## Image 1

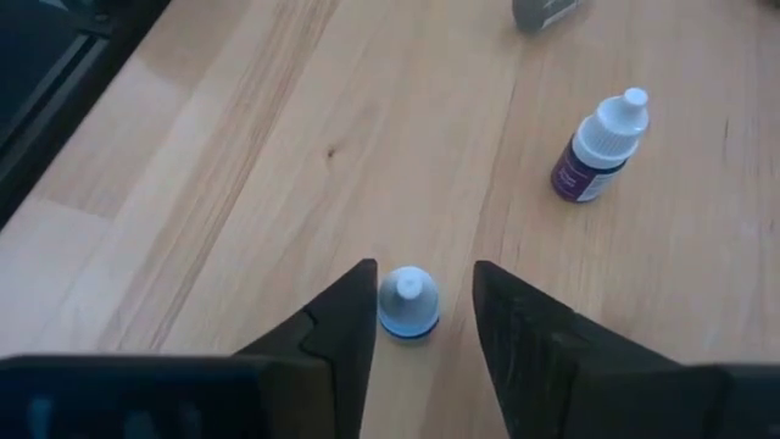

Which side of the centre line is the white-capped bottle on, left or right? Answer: Right.
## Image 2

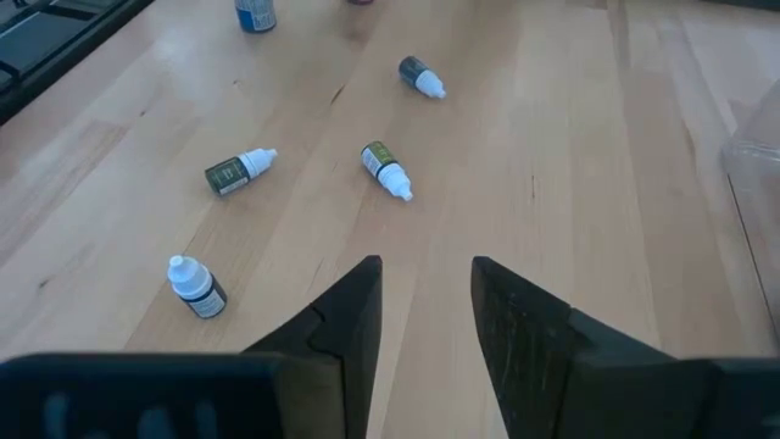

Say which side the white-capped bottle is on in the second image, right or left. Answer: Left.
